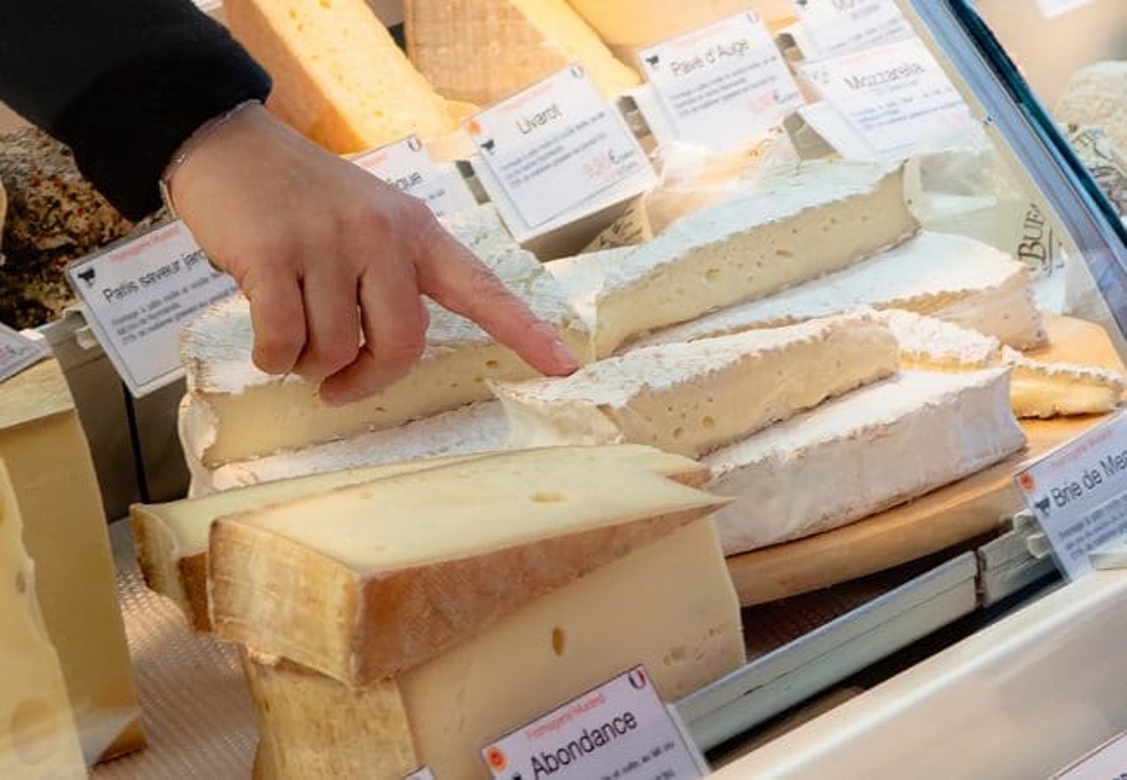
Input: What is the Euclidean distance between point (467, 61) and the wooden serving platter seen at (930, 508)?
Output: 56.8 cm.
Input: So how far away from us is the white price tag seen at (557, 155) in this picture?
Output: 129.7 cm.
Input: How far away from the viewer does the wooden serving platter seen at (930, 508) sit?
Output: 97.5 cm.
Input: In terms of distance from the camera, by what margin does the silver bracelet seen at (191, 148) exceed the soft cheese wedge seen at (434, 553)?
Output: 18.6 cm.
Input: Tell me the distance from the viewpoint to the white rind cheese seen at (699, 389).
Output: 96.4 cm.
Input: Is point (748, 312) nearer the camera than point (467, 61), or is it the reverse?
Output: Point (748, 312).
Input: how far behind point (32, 461), depth-wise, is point (677, 13)?
Output: 58.1 cm.
Input: how far the white rind cheese seen at (699, 389) from the white price tag seen at (557, 155)
Output: 35.8 cm.
